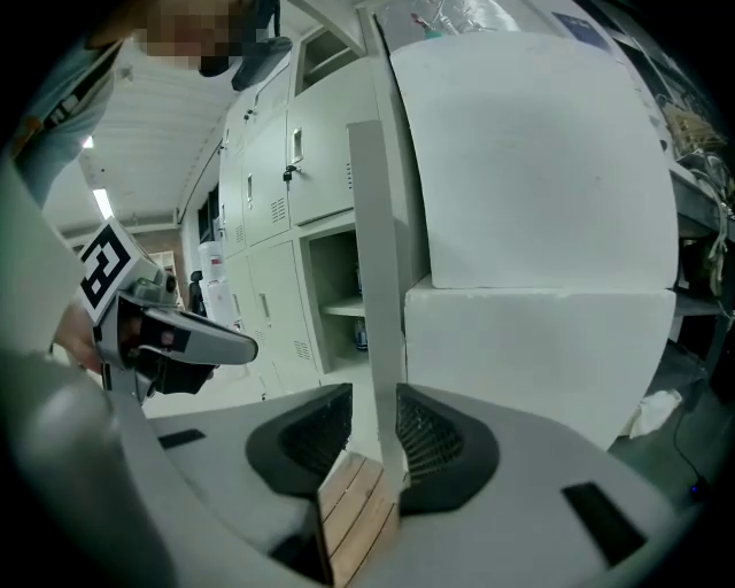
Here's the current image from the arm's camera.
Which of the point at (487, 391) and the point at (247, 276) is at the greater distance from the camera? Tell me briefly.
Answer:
I'd go with the point at (247, 276).
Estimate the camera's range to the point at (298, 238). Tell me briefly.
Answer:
It's about 42.5 centimeters away.
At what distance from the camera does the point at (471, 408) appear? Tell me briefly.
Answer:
6.9 centimeters.
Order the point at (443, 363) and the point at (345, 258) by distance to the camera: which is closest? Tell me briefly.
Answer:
The point at (443, 363) sits closer.
